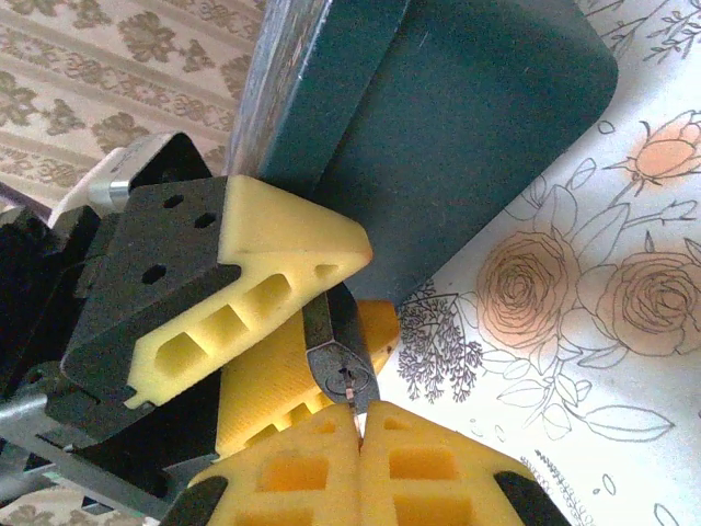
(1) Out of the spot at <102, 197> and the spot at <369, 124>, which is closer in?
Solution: spot at <369, 124>
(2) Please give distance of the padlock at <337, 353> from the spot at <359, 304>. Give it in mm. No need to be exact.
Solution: 38
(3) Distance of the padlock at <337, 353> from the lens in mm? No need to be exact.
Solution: 97
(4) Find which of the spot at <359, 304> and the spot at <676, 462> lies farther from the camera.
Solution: spot at <359, 304>
